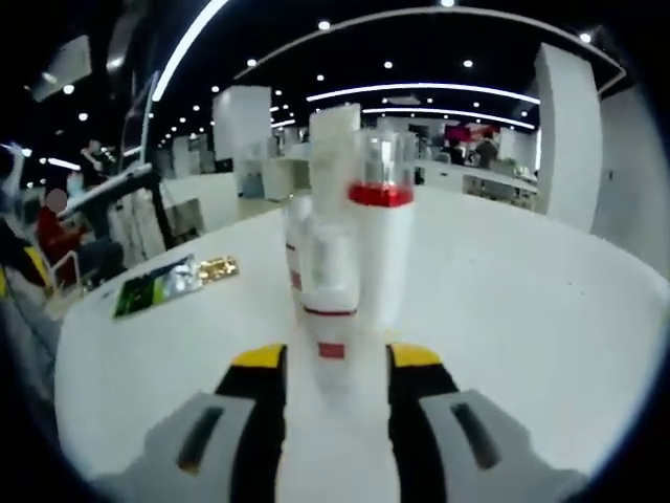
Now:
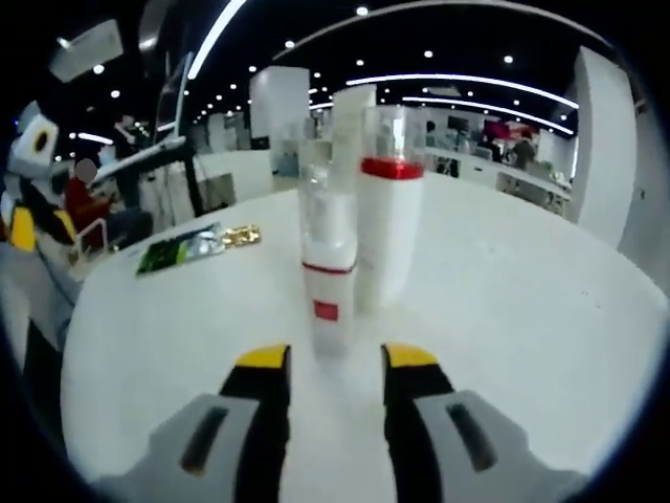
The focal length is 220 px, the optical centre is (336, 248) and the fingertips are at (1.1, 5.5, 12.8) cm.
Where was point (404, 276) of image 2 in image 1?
[399, 297]
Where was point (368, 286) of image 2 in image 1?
[366, 311]
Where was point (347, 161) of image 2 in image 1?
[330, 188]
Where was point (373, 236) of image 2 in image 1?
[366, 263]
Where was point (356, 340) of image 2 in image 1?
[358, 361]
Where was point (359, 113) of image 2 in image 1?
[343, 138]
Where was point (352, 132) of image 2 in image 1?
[334, 157]
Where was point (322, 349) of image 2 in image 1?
[328, 385]
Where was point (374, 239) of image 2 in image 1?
[367, 266]
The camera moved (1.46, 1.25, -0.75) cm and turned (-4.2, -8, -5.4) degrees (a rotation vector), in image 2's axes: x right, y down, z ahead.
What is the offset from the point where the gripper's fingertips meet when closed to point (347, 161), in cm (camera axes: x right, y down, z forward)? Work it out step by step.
Same point in image 1: (330, 188)
Lens distortion: small
With the camera's turn undone = (330, 188) rotated by (4.2, 8, 5.4) degrees = (368, 171)
Parallax in x = 368 - 347 = 21 px
Pixels from centre = 368 - 336 = 32 px
Depth = (focal length × move right - pixels from centre × move ahead) / parallax = (220 × 1.46 - 32 × (-0.75)) / 21 = (321.2 - (-24)) / 21 = 345.2 / 21 = 16.4 cm
Right of the camera ≈ 0.9 cm
Down from the camera ≈ -6.9 cm
Offset = (right, down, depth) - fingertips = (0.9, -6.9, 16.4) - (1.1, 5.5, 12.8) = (-0.2, -12.4, 3.6) cm
Would the fingertips close on that exact spot? no
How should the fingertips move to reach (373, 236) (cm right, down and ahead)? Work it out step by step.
Same point in image 1: (366, 263)
Lens distortion: small
With the camera's turn undone = (366, 263) rotated by (4.2, 8, 5.4) degrees = (397, 251)
Parallax in x = 397 - 373 = 24 px
Pixels from centre = 397 - 336 = 61 px
Depth = (focal length × move right - pixels from centre × move ahead) / parallax = (220 × 1.46 - 61 × (-0.75)) / 24 = (321.2 - (-45.75)) / 24 = 366.95 / 24 = 15.3 cm
Right of the camera = (x - centre x) × depth / focal length = (373 - 336) × 15.3 / 220 = 2.6 cm
Down from the camera = (y - centre y) × depth / focal length = (236 - 248) × 15.3 / 220 = -0.8 cm
Offset = (right, down, depth) - fingertips = (2.6, -0.8, 15.3) - (1.1, 5.5, 12.8) = (1.5, -6.3, 2.5) cm
Would the fingertips close on that exact spot? no
